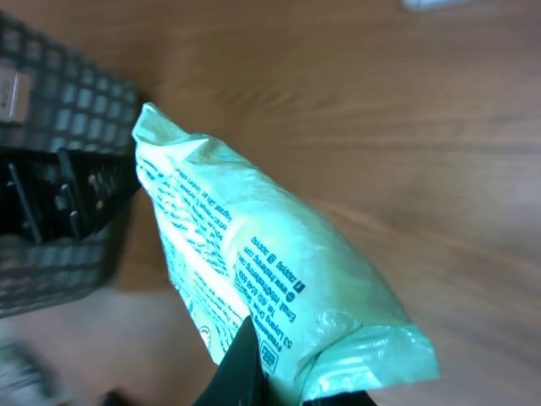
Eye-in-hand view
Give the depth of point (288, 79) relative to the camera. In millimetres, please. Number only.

460

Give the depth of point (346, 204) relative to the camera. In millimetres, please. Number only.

396

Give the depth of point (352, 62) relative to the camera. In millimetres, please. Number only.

410

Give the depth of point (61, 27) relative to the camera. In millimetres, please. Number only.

852

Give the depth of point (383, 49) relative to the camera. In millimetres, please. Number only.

390

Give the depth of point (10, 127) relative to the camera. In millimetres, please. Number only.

426

